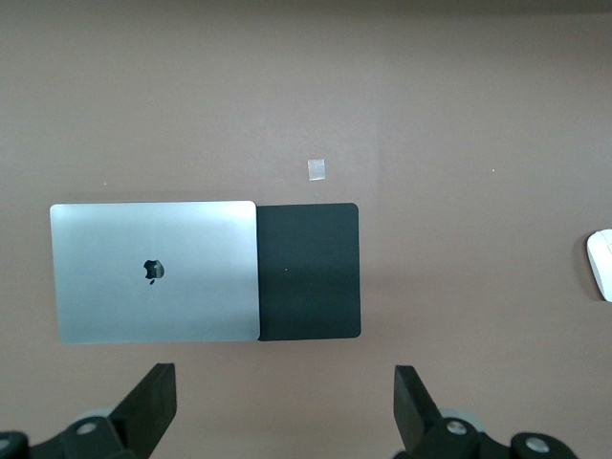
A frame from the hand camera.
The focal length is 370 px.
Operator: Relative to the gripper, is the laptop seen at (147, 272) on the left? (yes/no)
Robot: Yes
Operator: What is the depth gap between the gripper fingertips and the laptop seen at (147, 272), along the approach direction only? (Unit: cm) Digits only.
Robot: 37.9
